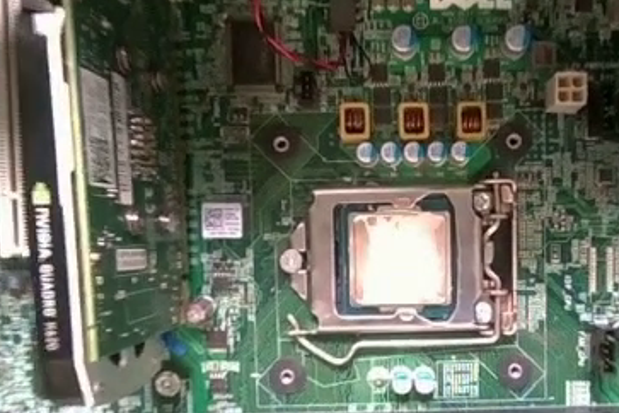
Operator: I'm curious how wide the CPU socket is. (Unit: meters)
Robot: Looks like 0.050 metres.
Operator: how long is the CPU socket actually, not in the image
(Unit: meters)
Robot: Probably 0.072 metres.
